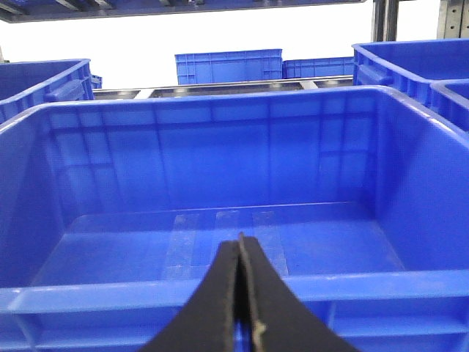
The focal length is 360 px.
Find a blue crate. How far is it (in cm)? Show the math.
Location: (253, 65)
Edges: (176, 69), (281, 64)
Size in the image = √((281 − 176)² + (69 − 64)²) = 105 px
Actual size ≈ 43.1 cm
Distance = focal length × actual size ÷ size in the image = 360 × 43.1 ÷ 105 = 147.8 cm
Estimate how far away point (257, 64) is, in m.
1.491
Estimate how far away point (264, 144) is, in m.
0.460
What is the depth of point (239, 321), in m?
0.098
